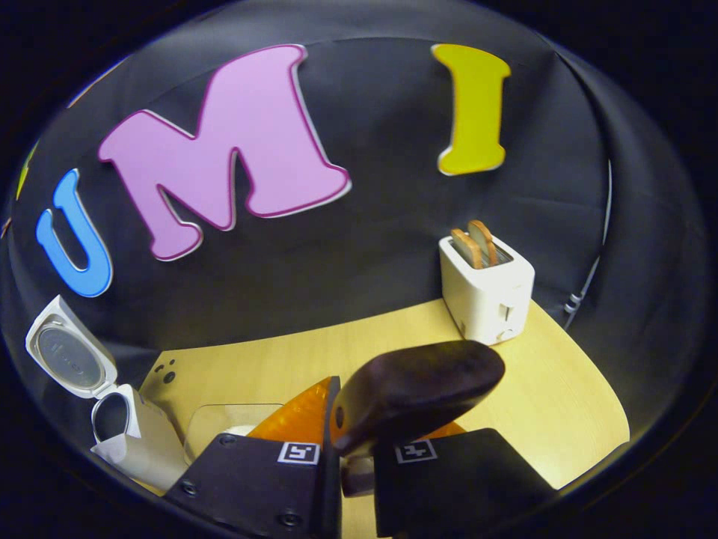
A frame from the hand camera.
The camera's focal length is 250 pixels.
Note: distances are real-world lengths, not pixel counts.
spatial distance the spot at 533,336 to the spot at 184,417:
79.9 cm
depth to the spot at 470,435:
6.4 cm
3D distance between the spot at 258,132 and the spot at 529,362:
59.8 cm
the spot at 529,362 z distance from camera:
32.8 cm
